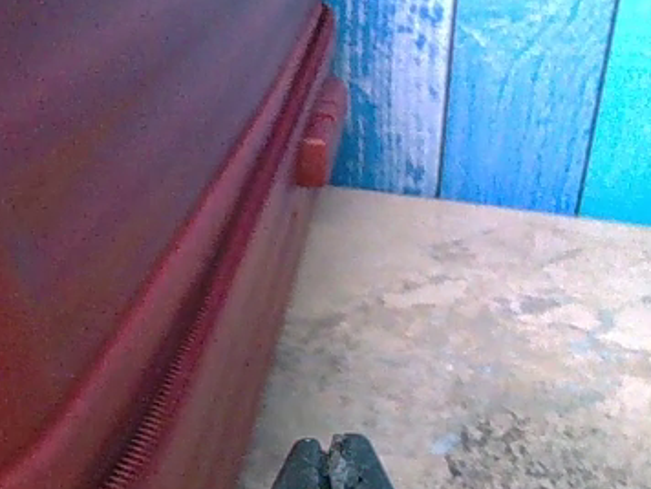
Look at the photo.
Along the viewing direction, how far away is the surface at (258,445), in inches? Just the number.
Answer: 12
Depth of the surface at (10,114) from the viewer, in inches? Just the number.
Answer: 5
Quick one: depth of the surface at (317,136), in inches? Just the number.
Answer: 13
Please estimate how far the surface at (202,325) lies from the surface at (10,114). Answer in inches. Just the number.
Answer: 4
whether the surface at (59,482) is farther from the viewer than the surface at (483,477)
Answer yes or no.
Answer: No.
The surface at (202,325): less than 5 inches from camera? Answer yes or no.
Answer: No.
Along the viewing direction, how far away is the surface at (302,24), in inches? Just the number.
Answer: 14
